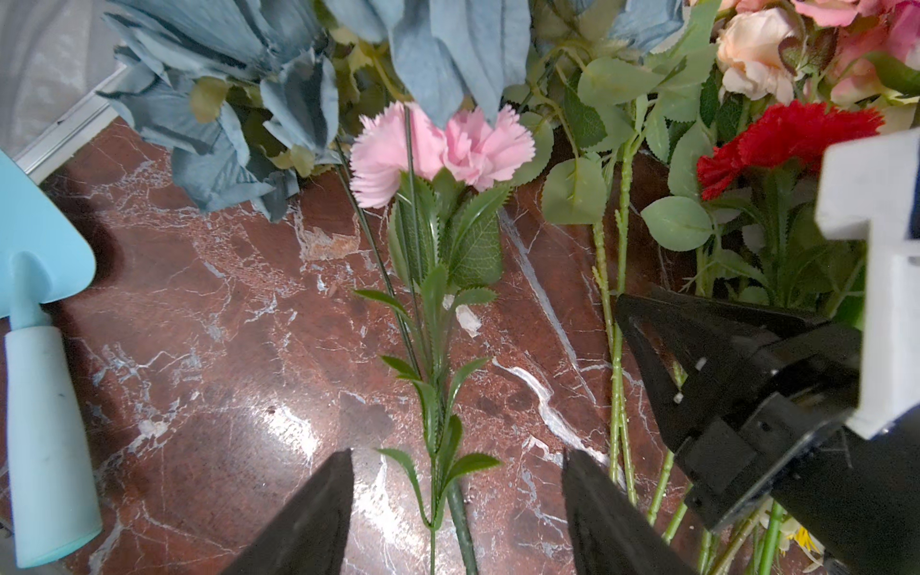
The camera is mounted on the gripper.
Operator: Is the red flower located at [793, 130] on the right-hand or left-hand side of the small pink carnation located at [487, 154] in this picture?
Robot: Right.
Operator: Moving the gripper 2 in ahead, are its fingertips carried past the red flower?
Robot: No.
